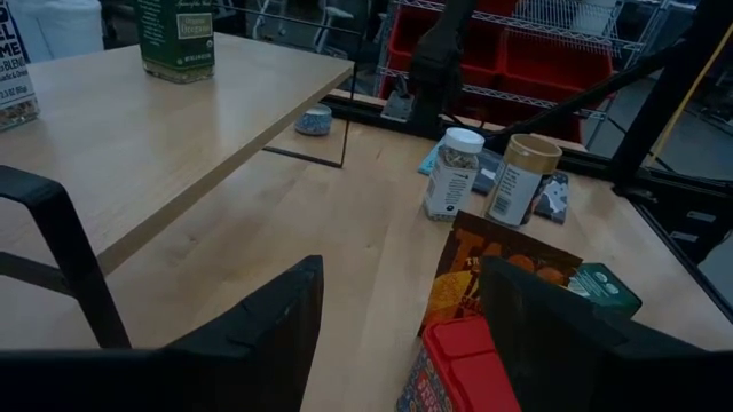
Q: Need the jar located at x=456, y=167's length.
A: Somewhere around 11.2 cm.
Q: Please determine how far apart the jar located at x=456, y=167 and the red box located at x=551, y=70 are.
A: roughly 177.9 cm
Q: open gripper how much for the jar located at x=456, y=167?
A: It's about 4.9 cm across.
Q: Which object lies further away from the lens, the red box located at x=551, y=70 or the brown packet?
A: The red box.
